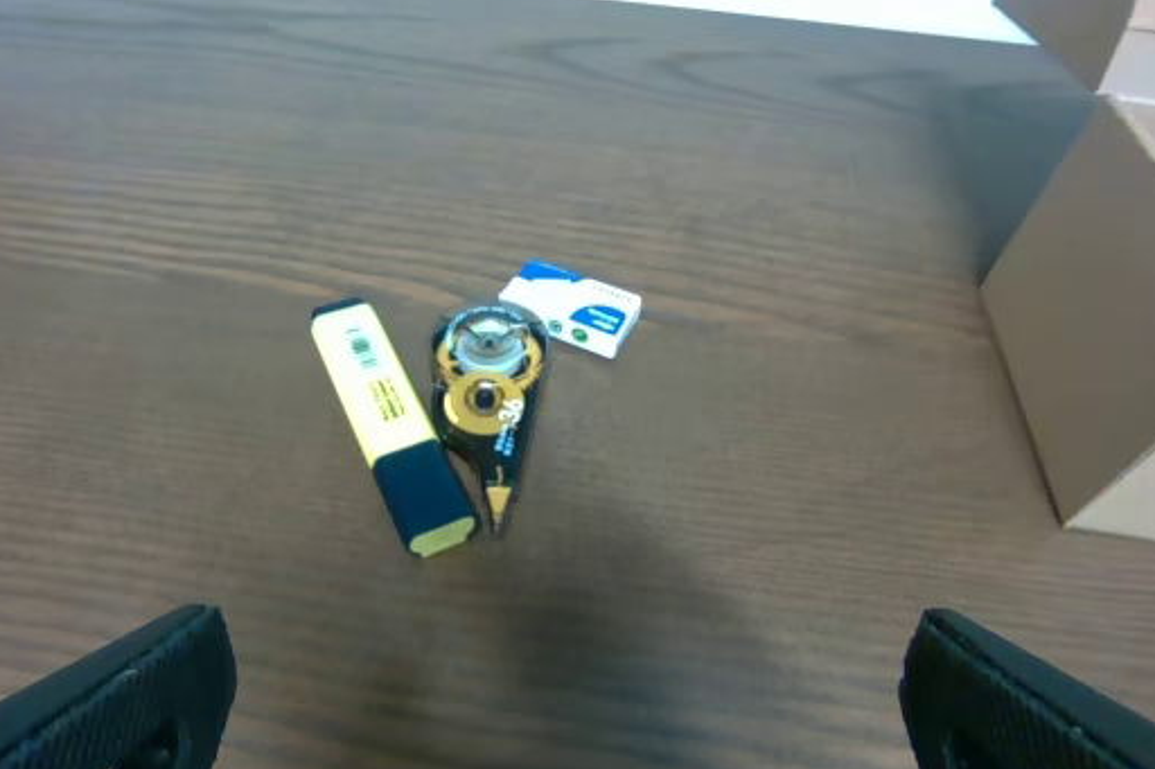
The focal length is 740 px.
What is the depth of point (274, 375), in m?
0.284
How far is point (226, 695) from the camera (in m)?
0.097
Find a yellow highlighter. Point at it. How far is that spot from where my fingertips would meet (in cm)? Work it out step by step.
Where the fingertips would meet: at (554, 648), depth: about 9.5 cm
Yellow highlighter: at (429, 504), depth: about 23.5 cm
Ahead = object depth - fingertip depth = 23.5 - 9.5 = 14.0 cm
Right of the fingertips: about -4.2 cm
Down from the fingertips: about 0.3 cm
Straight-line distance = sqrt(ahead^2 + right^2 + down^2) = sqrt(14.0^2 + (-4.2)^2 + 0.3^2) = 14.6 cm
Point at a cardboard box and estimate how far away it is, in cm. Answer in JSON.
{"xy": [1131, 301], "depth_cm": 24.1}
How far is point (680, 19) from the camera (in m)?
0.535
